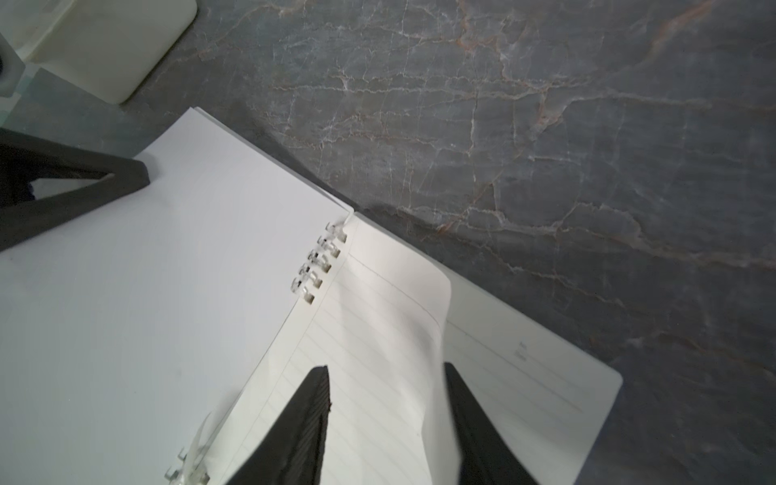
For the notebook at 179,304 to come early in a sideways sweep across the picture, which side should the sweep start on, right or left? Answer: Left.
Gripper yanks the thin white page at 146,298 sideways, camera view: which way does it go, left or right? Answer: Right.
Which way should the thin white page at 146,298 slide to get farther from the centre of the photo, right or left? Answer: Left.
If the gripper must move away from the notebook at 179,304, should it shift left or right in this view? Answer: Right.
